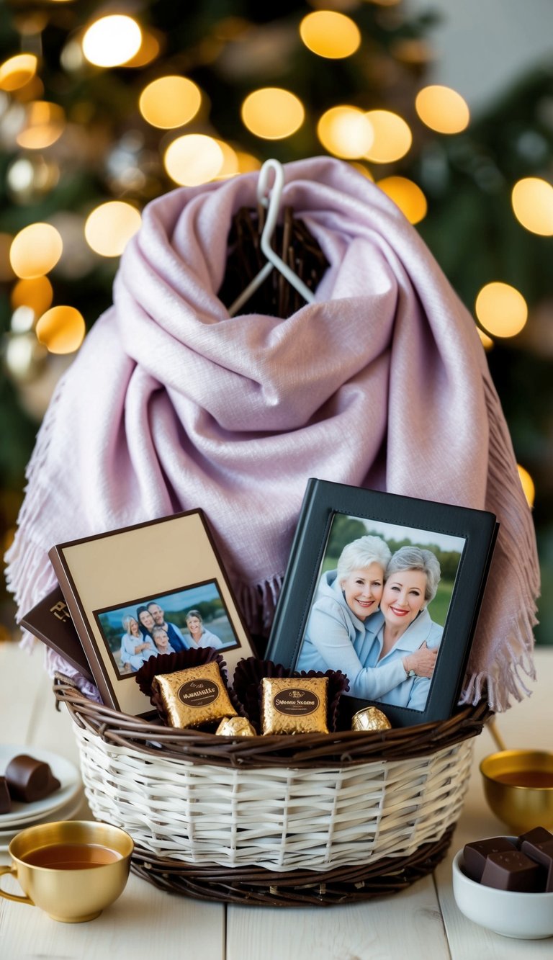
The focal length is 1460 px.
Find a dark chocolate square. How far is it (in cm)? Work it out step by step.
Location: (513, 873)
Opposite edges: (485, 866), (544, 879)
Size in the image = √((544 - 485)² + (879 - 866)²) = 60 px
Physical size ≈ 5.0 cm
Depth = focal length · physical size / size in the image = 1460 · 5.0 / 60 = 121.7 cm
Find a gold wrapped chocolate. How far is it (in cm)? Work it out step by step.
Location: (194, 695)
Opposite edges: (152, 688), (230, 701)
Size in the image = √((230 - 152)² + (701 - 688)²) = 79 px
Physical size ≈ 6.9 cm
Depth = focal length · physical size / size in the image = 1460 · 6.9 / 79 = 127.5 cm
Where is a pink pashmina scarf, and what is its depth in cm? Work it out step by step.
Location: (281, 403)
Opposite edges: (73, 365), (511, 453)
Size in the image = √((511 - 73)² + (453 - 365)²) = 447 px
Physical size ≈ 45.8 cm
Depth = focal length · physical size / size in the image = 1460 · 45.8 / 447 = 149.6 cm
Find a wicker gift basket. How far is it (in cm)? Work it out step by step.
Location: (278, 803)
Opposite edges: (86, 791), (458, 814)
Size in the image = √((458 - 86)² + (814 - 791)²) = 373 px
Physical size ≈ 31.8 cm
Depth = focal length · physical size / size in the image = 1460 · 31.8 / 373 = 124.5 cm
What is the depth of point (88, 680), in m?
1.368
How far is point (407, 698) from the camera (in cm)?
131.3
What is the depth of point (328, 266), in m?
1.641
